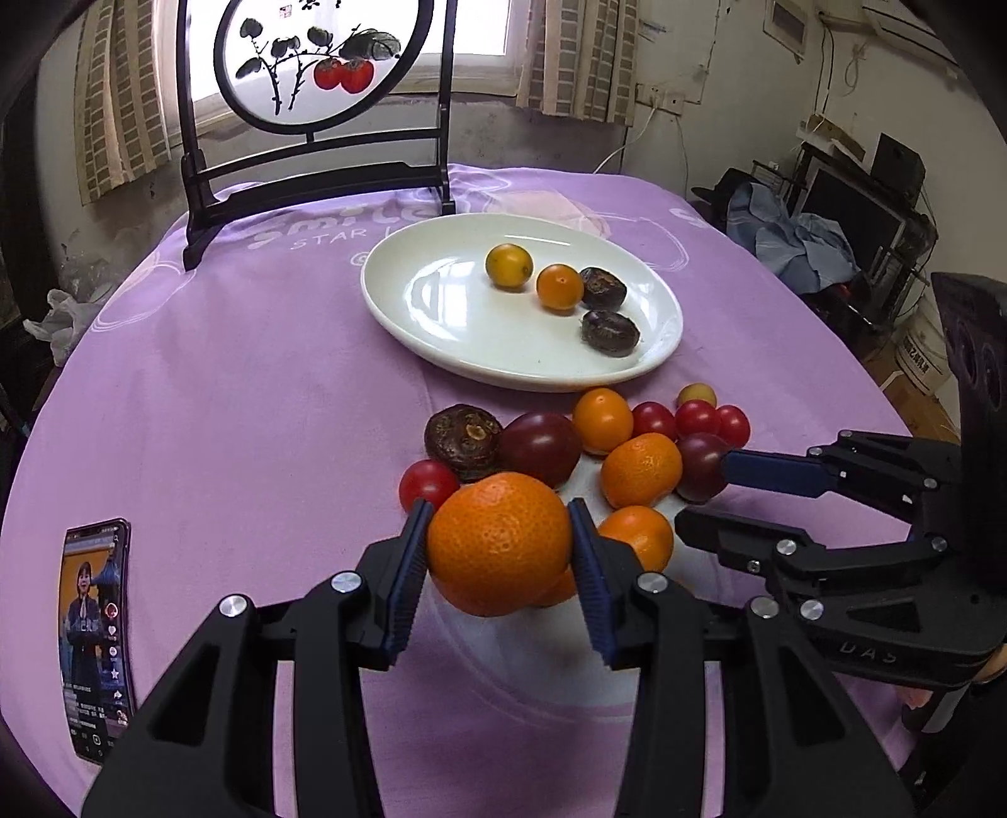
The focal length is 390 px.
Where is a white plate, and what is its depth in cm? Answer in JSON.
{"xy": [428, 288], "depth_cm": 30.3}
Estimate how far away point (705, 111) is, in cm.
88.2
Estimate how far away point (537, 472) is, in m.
0.180
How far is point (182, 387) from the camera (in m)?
0.217
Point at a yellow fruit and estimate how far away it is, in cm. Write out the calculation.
Pixel: (508, 262)
Opposite edges: (485, 266), (533, 266)
Size in pixels = 533 - 485 = 48 px
Real size ≈ 3.8 cm
Depth = focal length × real size / size in pixels = 390 × 3.8 / 48 = 30.9 cm
